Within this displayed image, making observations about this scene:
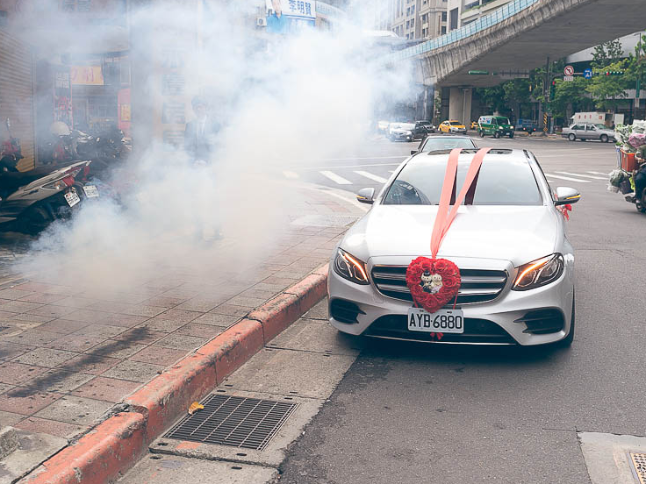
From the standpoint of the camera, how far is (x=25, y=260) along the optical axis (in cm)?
728

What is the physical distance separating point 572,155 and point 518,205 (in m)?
26.6

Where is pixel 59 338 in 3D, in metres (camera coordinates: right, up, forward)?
(-1.77, -0.64, 4.88)

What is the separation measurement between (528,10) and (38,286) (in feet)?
113

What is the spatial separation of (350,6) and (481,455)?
761 inches

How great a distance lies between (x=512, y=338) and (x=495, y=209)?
136 centimetres

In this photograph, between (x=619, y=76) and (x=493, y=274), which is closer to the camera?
(x=493, y=274)

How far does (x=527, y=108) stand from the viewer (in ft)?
232

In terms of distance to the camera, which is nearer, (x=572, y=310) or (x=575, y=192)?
(x=572, y=310)

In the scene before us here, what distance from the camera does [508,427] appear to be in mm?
3838

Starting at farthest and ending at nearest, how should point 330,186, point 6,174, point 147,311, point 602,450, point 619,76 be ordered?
point 619,76
point 330,186
point 6,174
point 147,311
point 602,450

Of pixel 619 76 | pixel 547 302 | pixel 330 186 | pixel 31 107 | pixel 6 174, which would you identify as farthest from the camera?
pixel 619 76

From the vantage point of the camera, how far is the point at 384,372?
471 cm

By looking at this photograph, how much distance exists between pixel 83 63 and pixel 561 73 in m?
54.3

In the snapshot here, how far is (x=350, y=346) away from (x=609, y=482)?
7.42ft

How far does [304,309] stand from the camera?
6.13 metres

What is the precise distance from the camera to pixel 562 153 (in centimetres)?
3191

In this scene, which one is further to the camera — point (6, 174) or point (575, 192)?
point (6, 174)

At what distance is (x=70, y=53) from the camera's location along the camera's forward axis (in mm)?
11555

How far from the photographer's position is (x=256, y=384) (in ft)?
14.8

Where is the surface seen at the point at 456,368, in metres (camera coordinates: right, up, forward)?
(0.88, -0.83, 4.75)

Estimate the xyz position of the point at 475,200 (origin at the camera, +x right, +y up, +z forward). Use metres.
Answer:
(1.25, 0.34, 5.88)

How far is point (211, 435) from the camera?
3783 mm
